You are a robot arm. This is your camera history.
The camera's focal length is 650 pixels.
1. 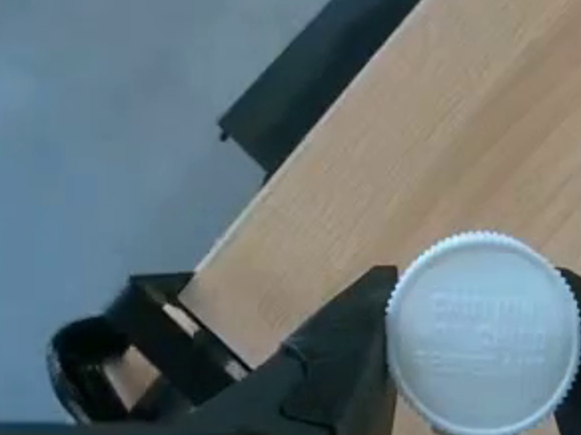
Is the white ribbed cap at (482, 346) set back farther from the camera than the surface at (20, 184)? No.
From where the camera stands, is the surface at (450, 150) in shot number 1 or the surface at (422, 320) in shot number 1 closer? surface at (422, 320) in shot number 1
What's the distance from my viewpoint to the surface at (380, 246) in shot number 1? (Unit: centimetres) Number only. 17.7
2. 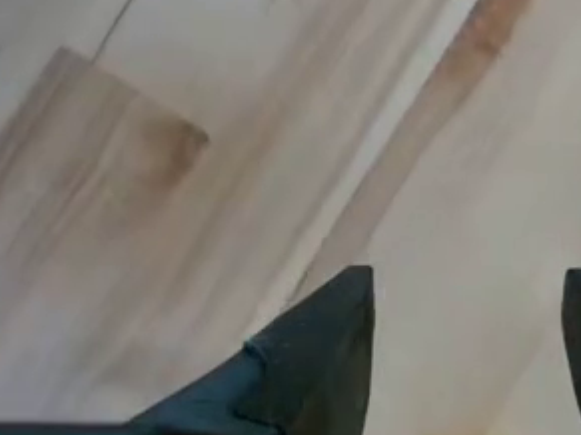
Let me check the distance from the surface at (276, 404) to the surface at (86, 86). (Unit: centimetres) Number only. 13.9
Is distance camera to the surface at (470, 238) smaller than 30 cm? Yes.
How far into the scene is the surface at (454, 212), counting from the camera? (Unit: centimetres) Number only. 20.5
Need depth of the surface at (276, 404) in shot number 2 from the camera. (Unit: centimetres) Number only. 6.4
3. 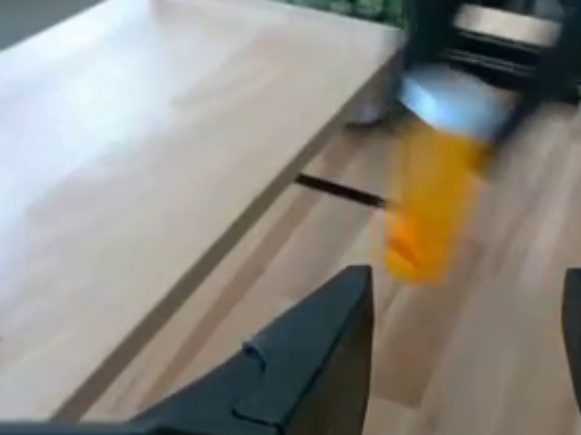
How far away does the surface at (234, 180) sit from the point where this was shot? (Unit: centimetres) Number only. 29.1
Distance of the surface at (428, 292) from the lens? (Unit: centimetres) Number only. 42.5
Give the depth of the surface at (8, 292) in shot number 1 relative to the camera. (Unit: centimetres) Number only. 139.6
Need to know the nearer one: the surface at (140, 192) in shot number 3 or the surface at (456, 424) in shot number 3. surface at (140, 192) in shot number 3
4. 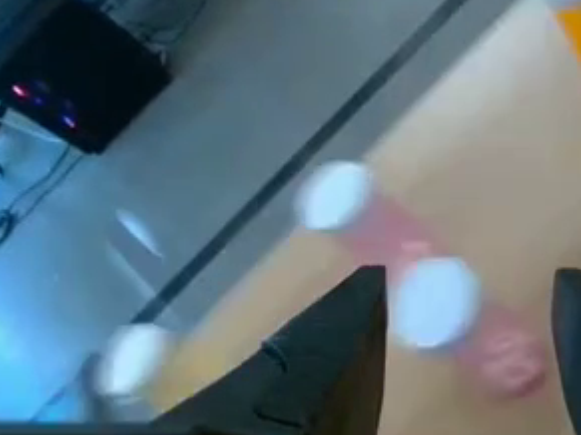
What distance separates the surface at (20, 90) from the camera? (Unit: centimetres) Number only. 259.9
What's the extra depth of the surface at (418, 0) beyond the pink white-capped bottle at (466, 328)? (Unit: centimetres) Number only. 182.1
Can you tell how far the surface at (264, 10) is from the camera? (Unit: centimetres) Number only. 256.6
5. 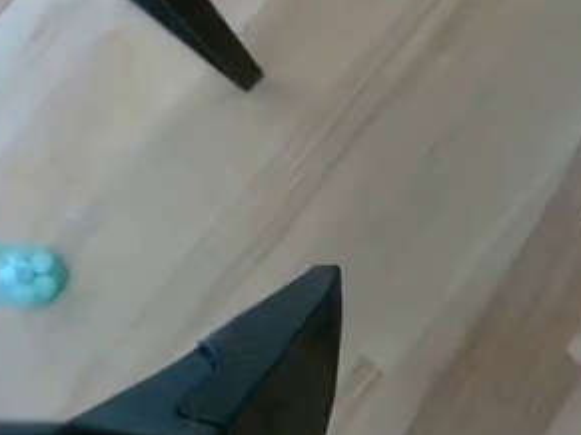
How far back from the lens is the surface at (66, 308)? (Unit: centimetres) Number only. 27.3
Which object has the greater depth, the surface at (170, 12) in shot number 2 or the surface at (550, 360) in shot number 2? surface at (550, 360) in shot number 2
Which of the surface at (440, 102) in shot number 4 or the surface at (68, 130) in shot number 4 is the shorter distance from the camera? surface at (440, 102) in shot number 4
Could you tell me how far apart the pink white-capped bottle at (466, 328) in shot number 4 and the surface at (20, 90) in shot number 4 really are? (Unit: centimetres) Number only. 268.6
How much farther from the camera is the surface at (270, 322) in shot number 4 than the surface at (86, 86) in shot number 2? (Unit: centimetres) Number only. 11.7
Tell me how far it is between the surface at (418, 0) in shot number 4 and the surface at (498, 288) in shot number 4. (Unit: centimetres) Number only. 192.3
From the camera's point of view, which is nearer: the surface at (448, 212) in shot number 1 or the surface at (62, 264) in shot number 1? surface at (448, 212) in shot number 1
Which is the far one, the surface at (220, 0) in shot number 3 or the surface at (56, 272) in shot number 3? surface at (220, 0) in shot number 3
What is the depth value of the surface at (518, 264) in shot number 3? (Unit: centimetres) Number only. 43.7
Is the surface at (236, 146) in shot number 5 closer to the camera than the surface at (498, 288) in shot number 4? No.
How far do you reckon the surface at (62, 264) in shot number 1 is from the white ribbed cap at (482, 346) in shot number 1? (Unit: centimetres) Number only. 136.1
